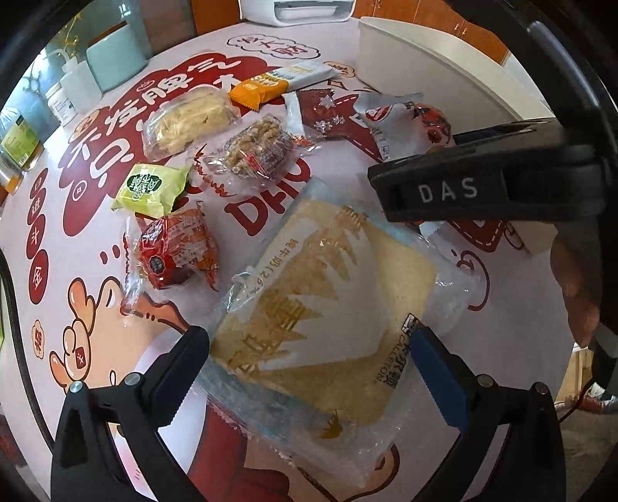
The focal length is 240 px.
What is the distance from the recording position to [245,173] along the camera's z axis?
145 millimetres

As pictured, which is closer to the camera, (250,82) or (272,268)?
(272,268)

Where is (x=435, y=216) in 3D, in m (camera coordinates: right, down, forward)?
(0.045, -0.016, 0.075)

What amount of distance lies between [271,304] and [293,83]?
21.7cm

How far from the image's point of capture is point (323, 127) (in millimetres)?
174

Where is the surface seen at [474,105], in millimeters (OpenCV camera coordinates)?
(140, -130, 128)

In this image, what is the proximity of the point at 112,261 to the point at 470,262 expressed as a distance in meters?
0.273

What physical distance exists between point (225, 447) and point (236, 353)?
72mm

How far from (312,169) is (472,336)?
17.0cm

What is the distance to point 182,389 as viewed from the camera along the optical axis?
7.4 centimetres

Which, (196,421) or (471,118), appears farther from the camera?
(471,118)

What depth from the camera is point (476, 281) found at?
14.6 centimetres

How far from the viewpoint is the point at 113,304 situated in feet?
0.412

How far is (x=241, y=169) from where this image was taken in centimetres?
14.3

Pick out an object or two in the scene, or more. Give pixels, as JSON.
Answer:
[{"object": "clear-wrapped toast", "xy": [325, 309]}]

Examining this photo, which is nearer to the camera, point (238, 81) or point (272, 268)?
point (272, 268)

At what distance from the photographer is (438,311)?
0.137 m

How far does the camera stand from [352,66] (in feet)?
0.801
